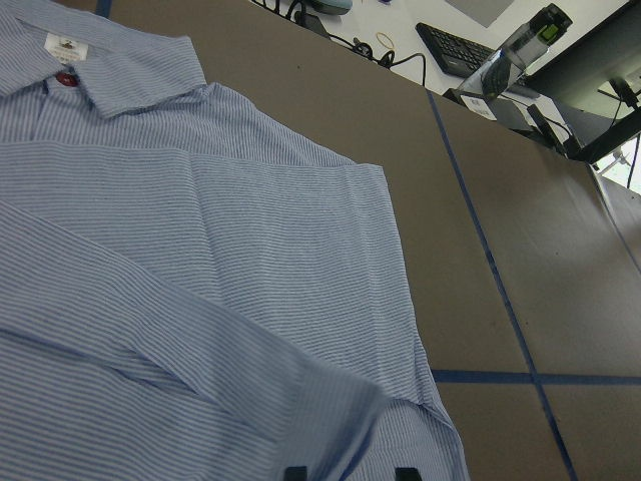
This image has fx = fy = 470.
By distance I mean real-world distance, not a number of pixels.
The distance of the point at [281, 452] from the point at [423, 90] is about 51.3cm.
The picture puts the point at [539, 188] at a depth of 67.5cm.
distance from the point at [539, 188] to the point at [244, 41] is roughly 46.5cm
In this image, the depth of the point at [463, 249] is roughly 47.4cm.
